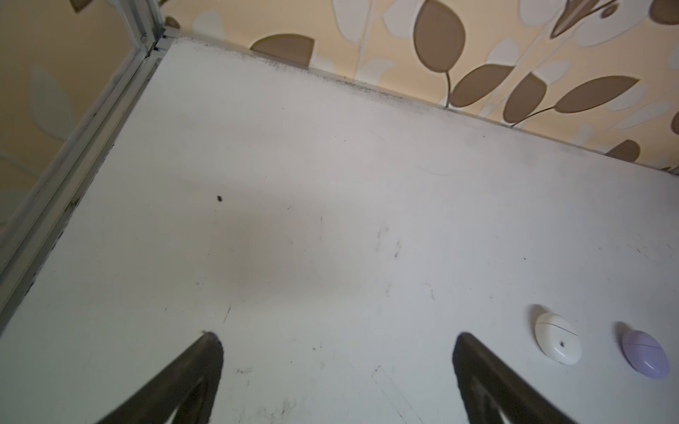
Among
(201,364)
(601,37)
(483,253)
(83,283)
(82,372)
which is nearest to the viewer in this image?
(201,364)

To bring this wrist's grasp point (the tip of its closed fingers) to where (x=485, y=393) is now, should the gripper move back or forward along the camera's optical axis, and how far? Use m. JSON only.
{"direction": "back", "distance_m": 0.017}

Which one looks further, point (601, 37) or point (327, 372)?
point (601, 37)

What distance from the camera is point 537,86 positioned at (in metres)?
0.436

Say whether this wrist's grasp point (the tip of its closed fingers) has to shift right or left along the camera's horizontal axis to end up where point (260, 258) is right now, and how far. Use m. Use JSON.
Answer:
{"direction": "left", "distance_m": 0.079}

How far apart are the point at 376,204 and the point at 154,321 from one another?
0.245m

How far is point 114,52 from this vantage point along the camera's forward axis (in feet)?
1.016

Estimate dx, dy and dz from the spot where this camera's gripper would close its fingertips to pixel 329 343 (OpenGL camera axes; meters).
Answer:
(-0.009, -0.065, -0.127)

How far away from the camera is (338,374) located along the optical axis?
21.3cm

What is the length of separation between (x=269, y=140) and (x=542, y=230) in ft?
1.387

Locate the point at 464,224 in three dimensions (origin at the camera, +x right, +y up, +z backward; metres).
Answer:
(0.173, -0.017, -0.329)

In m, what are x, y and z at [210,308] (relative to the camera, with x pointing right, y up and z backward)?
(-0.113, -0.081, -0.208)

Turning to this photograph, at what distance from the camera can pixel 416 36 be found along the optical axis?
0.373m

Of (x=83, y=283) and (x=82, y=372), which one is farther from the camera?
(x=83, y=283)

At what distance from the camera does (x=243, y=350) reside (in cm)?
20.2

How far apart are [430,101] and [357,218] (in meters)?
0.311

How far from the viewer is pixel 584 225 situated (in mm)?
398

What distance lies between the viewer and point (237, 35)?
37.6 centimetres

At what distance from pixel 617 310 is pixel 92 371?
0.597 metres

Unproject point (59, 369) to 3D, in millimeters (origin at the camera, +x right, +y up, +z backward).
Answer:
(-200, -106, -169)

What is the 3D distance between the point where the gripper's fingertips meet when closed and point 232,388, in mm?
151

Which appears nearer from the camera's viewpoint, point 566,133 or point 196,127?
point 196,127

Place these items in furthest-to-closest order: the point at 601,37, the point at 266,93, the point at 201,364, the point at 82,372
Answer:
1. the point at 601,37
2. the point at 266,93
3. the point at 82,372
4. the point at 201,364

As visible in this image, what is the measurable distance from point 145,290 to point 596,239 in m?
0.621

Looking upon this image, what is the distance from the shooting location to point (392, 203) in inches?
12.26

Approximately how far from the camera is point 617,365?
0.296 meters

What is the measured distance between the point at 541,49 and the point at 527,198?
0.743ft
